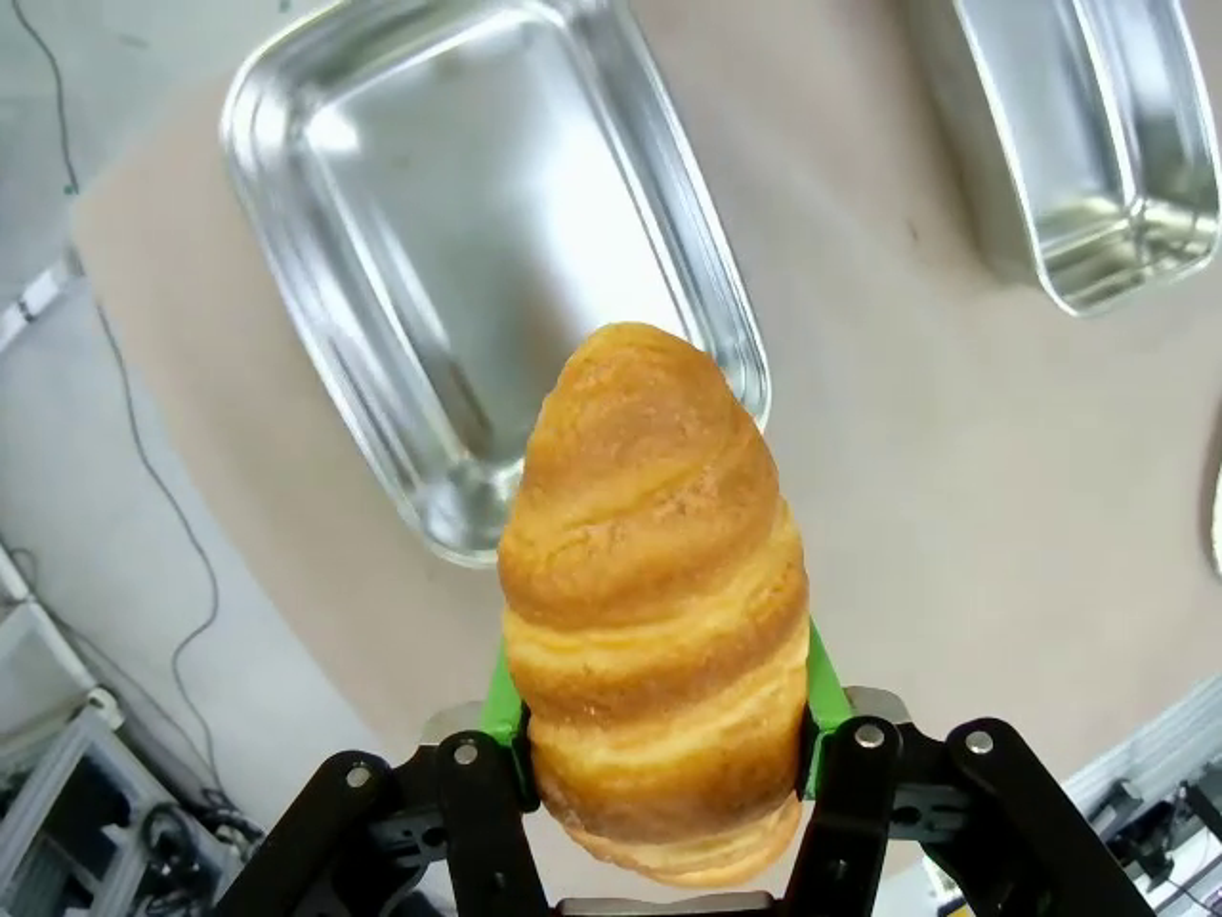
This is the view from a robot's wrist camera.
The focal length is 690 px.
what depth is the container at Roughly 243 millimetres.
Depth reading at the bread? Roughly 101 millimetres.
Ignore everything else; how wide is the bread? Roughly 51 millimetres.
